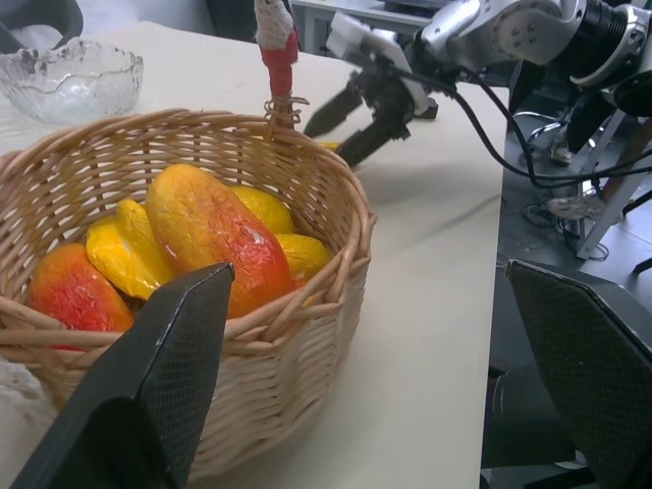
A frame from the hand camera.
The photo places the basket near column 306, row 336 at a depth of 158mm.
In this image, the depth of the point at column 248, row 161 is roughly 290mm.
The z-distance from the camera to the point at column 101, row 70 is 553mm.
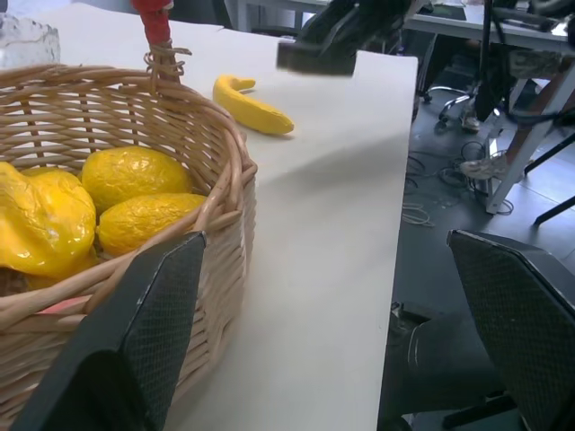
The photo places the point at column 370, row 271 at a depth of 264mm.
In this image, the depth of the point at column 479, row 269 is roughly 87mm.
The z-distance from the camera to the round tan wicker basket near column 208, row 133 is 221mm.
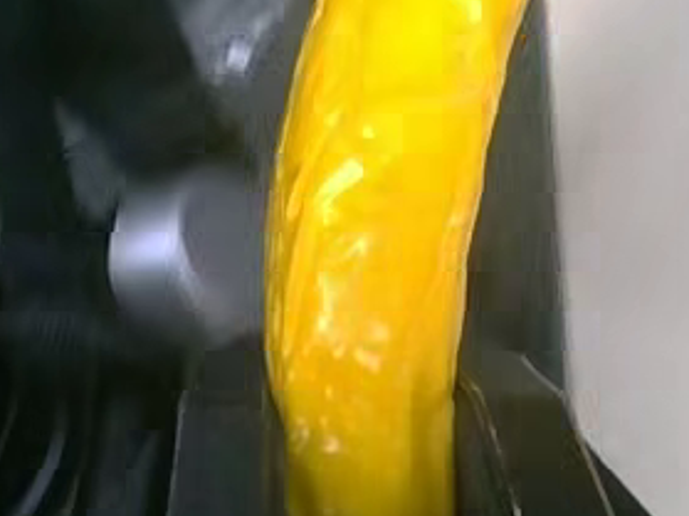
The photo places the banana near column 384, row 349 at a depth of 72mm.
In this image, the depth of the point at column 233, row 495 is roughly 64mm.
The z-distance from the camera to the point at column 522, row 388 is 77mm.
